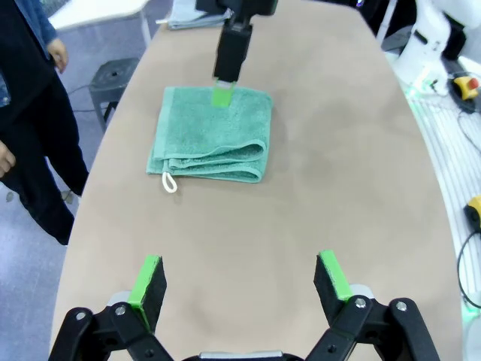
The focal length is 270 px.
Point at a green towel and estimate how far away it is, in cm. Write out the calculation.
Location: (214, 135)
Edge pixels: (156, 127), (269, 137)
Size in the image = sqrt((269 - 156)^2 + (137 - 127)^2) = 113 px
Physical size ≈ 18.5 cm
Distance from the camera = focal length * physical size / size in the image = 270 * 18.5 / 113 = 44.2 cm
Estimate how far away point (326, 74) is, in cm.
52.3
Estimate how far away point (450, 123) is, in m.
0.667
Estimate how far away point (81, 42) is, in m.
2.201
